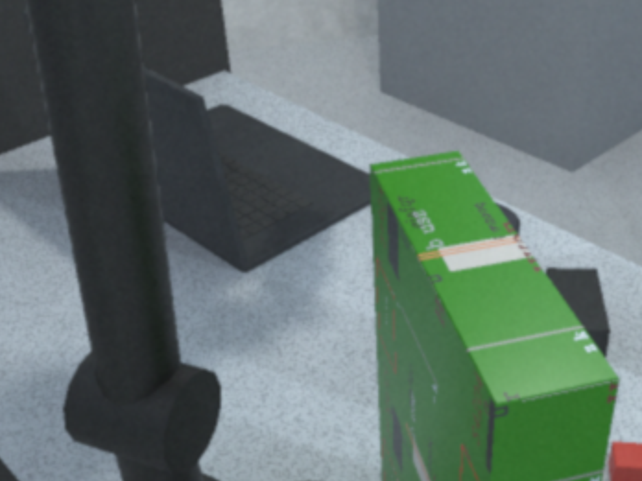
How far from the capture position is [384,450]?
26.01 inches

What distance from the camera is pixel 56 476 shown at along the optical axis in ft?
2.54

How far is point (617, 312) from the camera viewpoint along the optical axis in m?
0.90

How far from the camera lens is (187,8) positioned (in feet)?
4.46

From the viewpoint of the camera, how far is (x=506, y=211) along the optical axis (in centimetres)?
100.1

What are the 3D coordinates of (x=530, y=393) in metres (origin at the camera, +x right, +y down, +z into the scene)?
(0.088, 0.064, 0.371)

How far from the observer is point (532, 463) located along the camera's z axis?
39.3cm

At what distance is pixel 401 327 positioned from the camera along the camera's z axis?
527 millimetres

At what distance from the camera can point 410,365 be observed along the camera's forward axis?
0.52 m

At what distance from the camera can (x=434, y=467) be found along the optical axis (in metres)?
0.50
